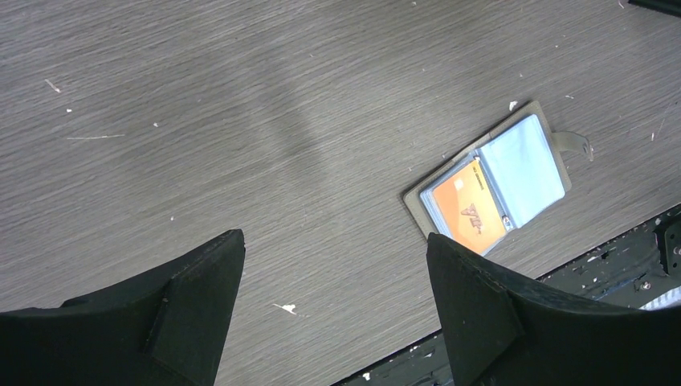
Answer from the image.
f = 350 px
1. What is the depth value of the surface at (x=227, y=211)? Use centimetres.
28.4 centimetres
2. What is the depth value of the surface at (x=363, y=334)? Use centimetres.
34.2 centimetres
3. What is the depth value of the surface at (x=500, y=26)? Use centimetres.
30.4 centimetres
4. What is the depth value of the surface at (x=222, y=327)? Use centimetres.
12.2 centimetres
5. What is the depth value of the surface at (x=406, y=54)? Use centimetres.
29.0 centimetres
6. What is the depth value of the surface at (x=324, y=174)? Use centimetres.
29.6 centimetres
